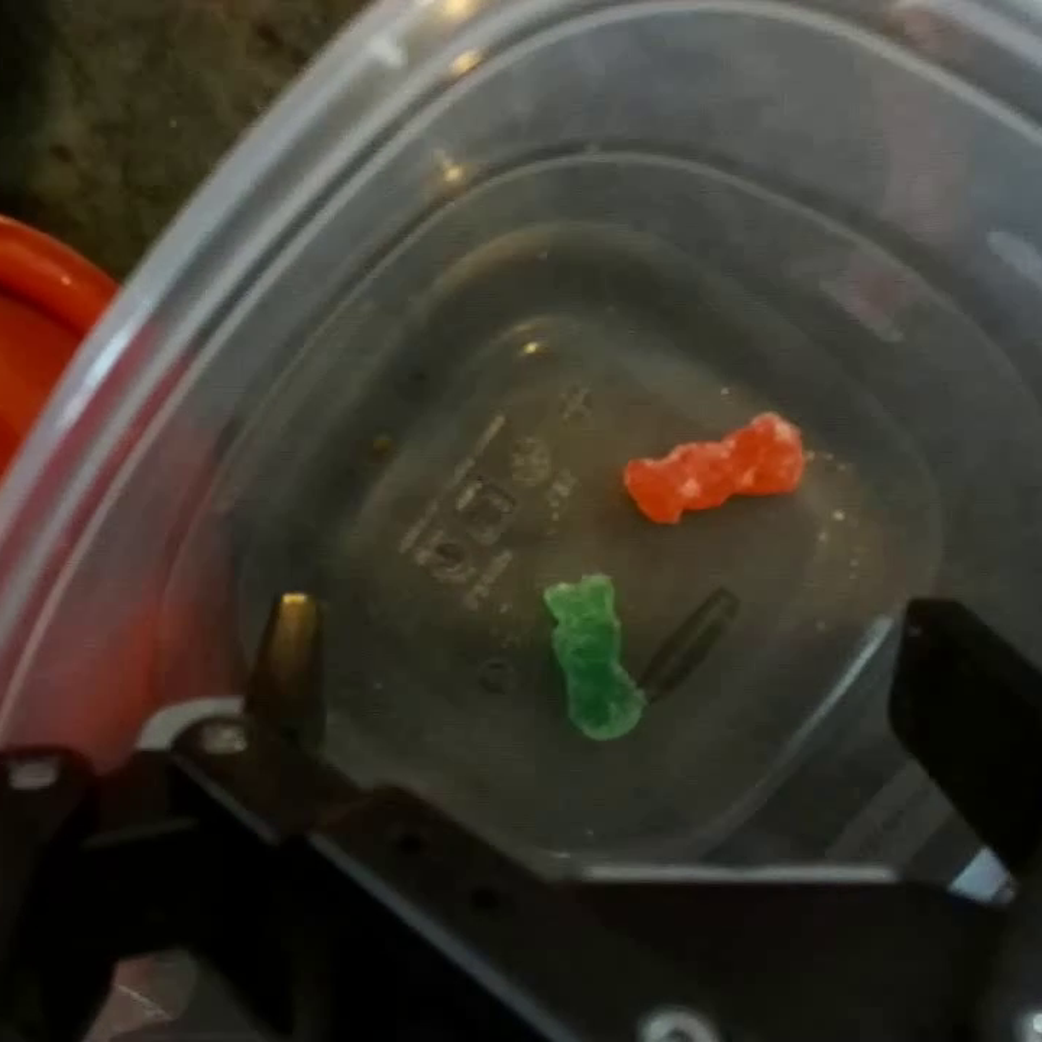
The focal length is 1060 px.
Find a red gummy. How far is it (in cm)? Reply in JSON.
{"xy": [747, 465], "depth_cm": 18.2}
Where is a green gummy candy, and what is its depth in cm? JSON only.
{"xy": [586, 638], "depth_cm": 19.1}
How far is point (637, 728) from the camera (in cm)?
19.8
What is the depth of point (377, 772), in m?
0.20
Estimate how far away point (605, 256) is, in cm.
17.4
